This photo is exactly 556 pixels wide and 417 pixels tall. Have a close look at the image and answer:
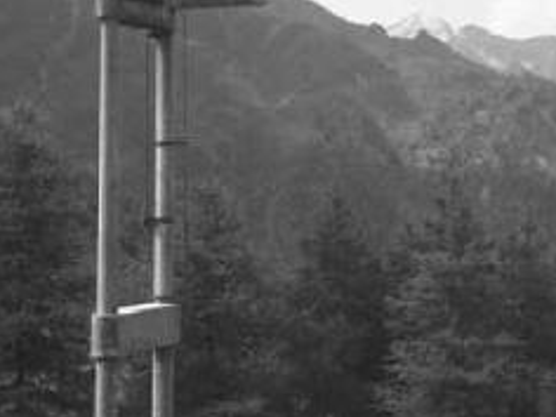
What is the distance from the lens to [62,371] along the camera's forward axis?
92.9ft

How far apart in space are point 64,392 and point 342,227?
67.1 feet

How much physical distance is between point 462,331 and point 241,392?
271 inches

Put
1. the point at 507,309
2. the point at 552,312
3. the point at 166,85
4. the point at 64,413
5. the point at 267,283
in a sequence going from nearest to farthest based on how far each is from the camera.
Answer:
the point at 166,85 → the point at 64,413 → the point at 267,283 → the point at 507,309 → the point at 552,312

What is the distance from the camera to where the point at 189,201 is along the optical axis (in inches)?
1299

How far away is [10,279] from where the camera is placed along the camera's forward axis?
2753cm

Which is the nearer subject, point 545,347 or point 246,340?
point 246,340

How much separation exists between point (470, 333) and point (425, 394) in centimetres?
226

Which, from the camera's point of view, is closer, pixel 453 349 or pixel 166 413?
pixel 166 413

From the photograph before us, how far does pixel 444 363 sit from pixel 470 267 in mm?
2952

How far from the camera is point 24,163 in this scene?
27.7m

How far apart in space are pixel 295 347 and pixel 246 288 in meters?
12.1

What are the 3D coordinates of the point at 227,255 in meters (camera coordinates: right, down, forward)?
(-1.52, 1.39, 31.69)

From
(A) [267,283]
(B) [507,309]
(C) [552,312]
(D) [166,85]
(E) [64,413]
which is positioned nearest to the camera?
(D) [166,85]

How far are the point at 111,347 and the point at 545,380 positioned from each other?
34.9 meters

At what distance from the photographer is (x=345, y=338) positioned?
4488 centimetres

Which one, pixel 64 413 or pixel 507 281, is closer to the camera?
pixel 64 413

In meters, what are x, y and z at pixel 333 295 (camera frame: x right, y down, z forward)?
(2.40, 3.73, 45.83)

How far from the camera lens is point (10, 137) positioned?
28.3m

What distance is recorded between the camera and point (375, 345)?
47.1m

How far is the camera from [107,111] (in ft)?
49.1

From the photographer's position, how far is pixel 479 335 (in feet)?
103

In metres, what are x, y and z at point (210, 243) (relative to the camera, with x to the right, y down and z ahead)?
(-2.00, 1.03, 31.56)
